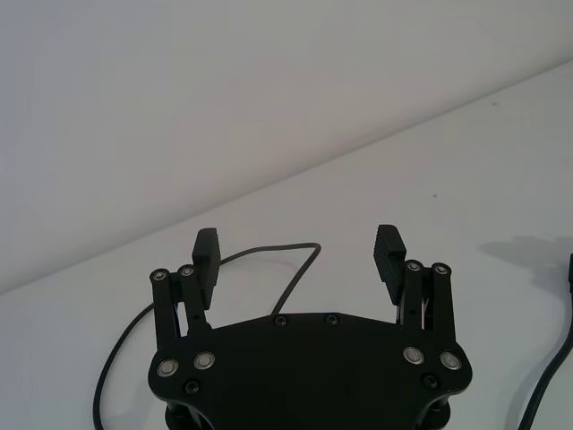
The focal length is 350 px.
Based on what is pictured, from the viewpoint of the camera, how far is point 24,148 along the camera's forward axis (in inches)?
14.44

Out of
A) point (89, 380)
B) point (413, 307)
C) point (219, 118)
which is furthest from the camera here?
point (219, 118)

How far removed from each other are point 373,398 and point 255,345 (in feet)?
0.12

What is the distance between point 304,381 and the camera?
0.10m

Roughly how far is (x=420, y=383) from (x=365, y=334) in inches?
0.82

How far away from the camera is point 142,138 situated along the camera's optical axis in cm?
42.1

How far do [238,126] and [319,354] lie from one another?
40.9 centimetres

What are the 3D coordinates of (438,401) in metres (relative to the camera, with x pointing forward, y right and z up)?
(0.098, 0.043, -0.052)

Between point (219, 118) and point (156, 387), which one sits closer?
point (156, 387)

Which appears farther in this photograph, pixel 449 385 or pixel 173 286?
pixel 173 286

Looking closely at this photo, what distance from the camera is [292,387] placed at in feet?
0.32

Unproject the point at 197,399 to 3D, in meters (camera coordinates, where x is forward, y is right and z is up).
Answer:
(0.096, -0.024, -0.050)

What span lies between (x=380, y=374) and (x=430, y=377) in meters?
0.01

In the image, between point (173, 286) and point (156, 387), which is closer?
point (156, 387)

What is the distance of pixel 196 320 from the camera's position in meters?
0.14

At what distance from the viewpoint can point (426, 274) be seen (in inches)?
5.81

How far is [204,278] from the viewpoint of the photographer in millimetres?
153

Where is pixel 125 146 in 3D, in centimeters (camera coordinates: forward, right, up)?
(41.4, -18.9, 8.3)

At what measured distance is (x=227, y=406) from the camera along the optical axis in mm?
94

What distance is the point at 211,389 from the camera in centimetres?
9.8

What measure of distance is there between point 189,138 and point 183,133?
0.01m

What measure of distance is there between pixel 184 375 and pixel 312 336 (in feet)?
0.13

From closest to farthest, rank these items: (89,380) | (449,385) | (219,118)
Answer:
(449,385) < (89,380) < (219,118)
